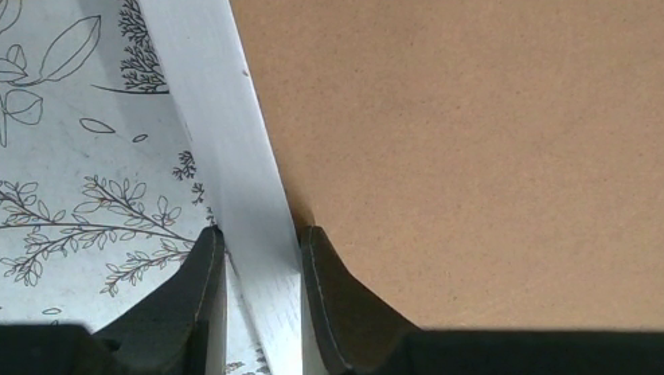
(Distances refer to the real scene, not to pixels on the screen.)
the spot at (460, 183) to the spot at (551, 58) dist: 0.045 meters.
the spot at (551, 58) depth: 0.172 meters.
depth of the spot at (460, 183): 0.184 meters.
